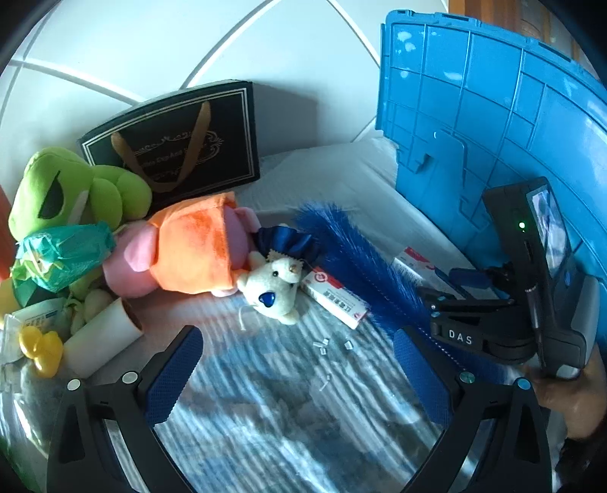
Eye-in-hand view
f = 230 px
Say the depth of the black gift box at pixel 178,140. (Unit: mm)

about 273 mm

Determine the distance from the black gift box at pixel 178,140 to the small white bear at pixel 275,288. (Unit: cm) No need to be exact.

about 26 cm

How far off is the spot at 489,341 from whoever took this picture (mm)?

about 101 mm

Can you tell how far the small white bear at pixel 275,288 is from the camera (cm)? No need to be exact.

about 20 cm

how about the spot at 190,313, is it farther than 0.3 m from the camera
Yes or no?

no

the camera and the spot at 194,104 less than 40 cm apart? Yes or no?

yes

